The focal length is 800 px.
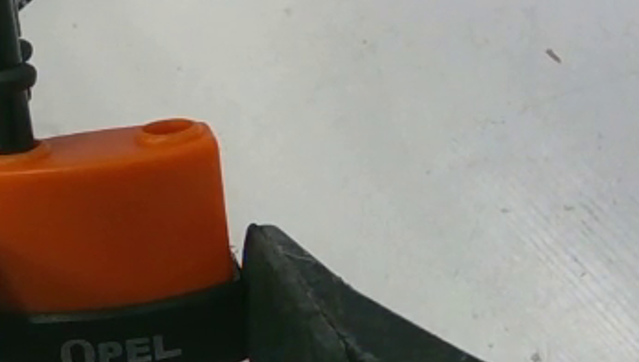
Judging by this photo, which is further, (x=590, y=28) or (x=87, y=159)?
(x=590, y=28)

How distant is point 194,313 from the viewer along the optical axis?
0.441ft

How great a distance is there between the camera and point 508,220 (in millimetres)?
504

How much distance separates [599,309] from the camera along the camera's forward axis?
0.470 meters

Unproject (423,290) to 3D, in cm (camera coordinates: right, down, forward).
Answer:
(5.8, 6.4, 50.5)

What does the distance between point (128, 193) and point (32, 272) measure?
21 millimetres

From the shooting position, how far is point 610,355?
459 mm

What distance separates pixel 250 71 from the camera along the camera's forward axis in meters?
0.616

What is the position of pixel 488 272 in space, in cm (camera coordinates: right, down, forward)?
(9.2, 5.2, 49.7)

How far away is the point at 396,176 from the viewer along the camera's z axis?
0.539m

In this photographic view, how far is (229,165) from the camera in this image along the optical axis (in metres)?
0.588

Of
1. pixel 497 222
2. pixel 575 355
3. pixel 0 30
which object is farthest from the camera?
pixel 497 222

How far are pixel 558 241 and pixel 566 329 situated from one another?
0.164ft

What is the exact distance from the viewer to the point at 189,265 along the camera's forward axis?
0.133 metres

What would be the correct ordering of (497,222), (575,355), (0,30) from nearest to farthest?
(0,30), (575,355), (497,222)

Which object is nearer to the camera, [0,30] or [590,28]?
[0,30]

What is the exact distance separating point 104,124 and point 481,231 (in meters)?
0.314

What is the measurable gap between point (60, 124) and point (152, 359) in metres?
0.573

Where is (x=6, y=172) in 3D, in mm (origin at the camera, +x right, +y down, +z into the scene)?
(-50, -1, 122)

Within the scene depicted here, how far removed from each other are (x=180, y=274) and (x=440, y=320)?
0.379 m

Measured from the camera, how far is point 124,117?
644 millimetres

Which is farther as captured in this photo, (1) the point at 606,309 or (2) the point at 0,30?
(1) the point at 606,309
